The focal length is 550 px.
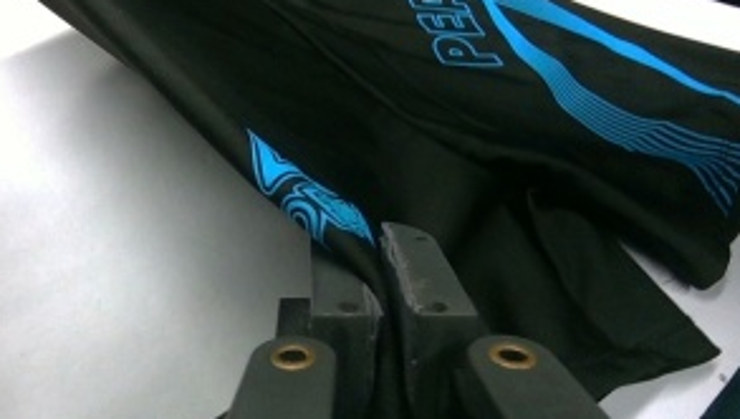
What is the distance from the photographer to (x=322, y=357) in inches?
2.83

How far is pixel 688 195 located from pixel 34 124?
32.3 cm

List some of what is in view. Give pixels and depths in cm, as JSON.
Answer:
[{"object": "shorts", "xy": [496, 94], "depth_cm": 30.3}]

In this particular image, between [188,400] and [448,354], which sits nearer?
[448,354]

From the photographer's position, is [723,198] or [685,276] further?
[723,198]

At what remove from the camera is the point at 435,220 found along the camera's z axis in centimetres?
24.2

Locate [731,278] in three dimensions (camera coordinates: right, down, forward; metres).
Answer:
(0.158, 0.031, 0.253)

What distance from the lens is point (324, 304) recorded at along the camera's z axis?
85mm

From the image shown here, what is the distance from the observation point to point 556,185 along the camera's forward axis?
268 mm

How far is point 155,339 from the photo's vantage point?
19.1cm

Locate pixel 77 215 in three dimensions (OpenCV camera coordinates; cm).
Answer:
(-12.6, 0.3, 22.5)

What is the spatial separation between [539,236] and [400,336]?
0.585ft

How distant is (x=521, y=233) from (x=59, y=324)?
194mm

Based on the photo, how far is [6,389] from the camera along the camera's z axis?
0.17 meters

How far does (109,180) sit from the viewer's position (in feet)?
0.79

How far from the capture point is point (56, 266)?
0.21 meters

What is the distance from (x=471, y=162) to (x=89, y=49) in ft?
0.74

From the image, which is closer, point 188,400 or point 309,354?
point 309,354
